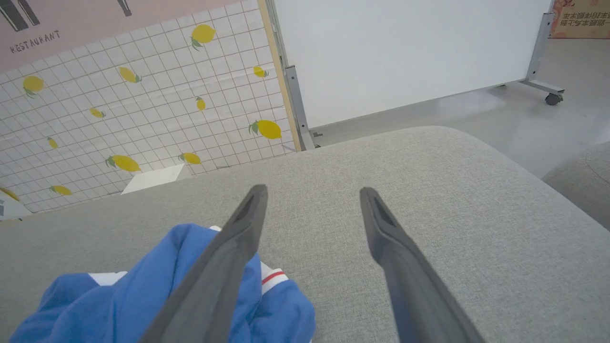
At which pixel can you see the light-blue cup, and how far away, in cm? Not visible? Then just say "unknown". unknown
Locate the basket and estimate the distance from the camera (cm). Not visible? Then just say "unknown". unknown
